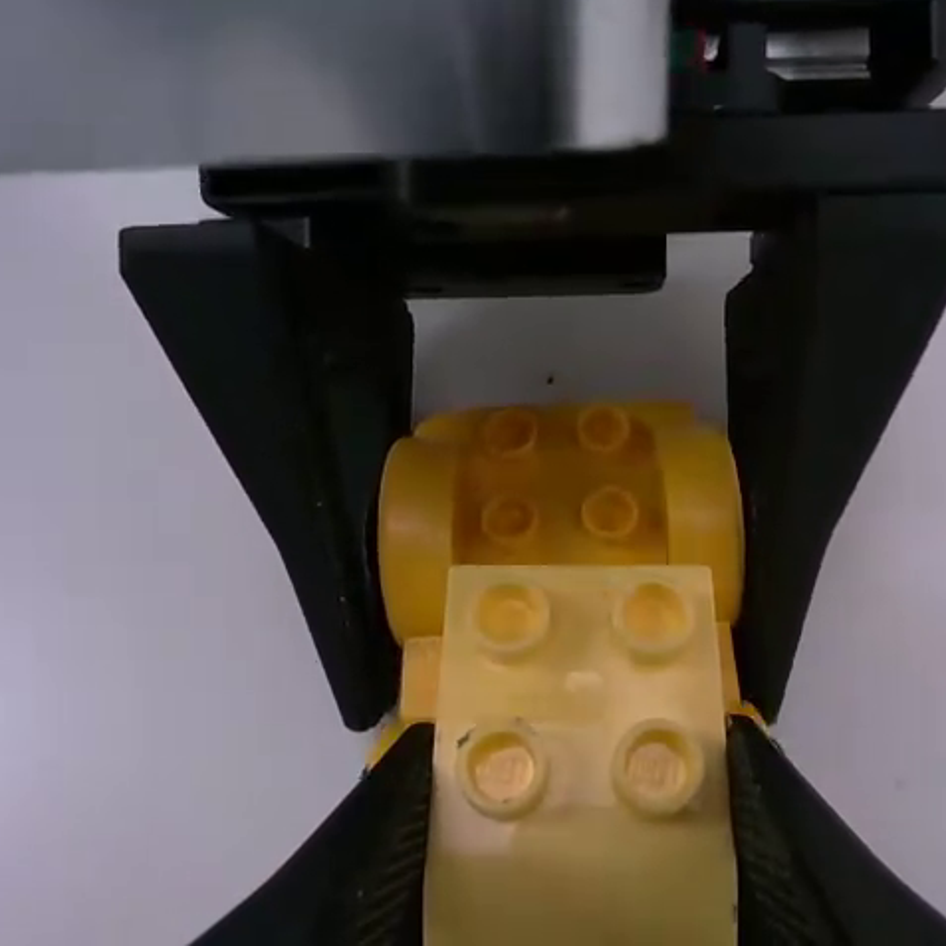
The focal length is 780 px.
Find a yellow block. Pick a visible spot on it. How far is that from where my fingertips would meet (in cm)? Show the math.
Where the fingertips would meet: pixel (579, 764), depth: about 9.5 cm
Yellow block: pixel (582, 802), depth: about 8.0 cm
Ahead = object depth - fingertip depth = 8.0 - 9.5 = -1.5 cm
Right of the fingertips: about 0.0 cm
Down from the fingertips: about -0.2 cm
Total distance = sqrt(ahead^2 + right^2 + down^2) = sqrt((-1.5)^2 + 0.0^2 + (-0.2)^2) = 1.5 cm
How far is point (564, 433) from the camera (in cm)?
11.4
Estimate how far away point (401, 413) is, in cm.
13.6
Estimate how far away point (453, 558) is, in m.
0.105
